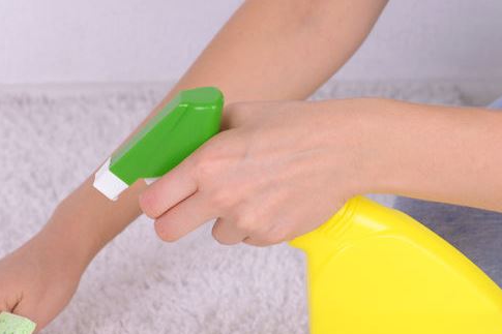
From where the camera stands, is the surface at 374,183 or the surface at 268,303 closer?
Answer: surface at 374,183
Please tell me the depth of the spray bottle cap as seen from the camera. [mm] Number only.
Answer: 993
Who's farther from the camera here, the surface at 278,163 or the surface at 99,218?
Answer: surface at 99,218
Estimate, in the real 3D scene, the distance from the surface at 278,163 to the spray bottle cap at 163,141. [mm] Number only.
Answer: 72
How far do you reckon the surface at 268,303 is from the surface at 374,183? [mm] Number only.
Answer: 302
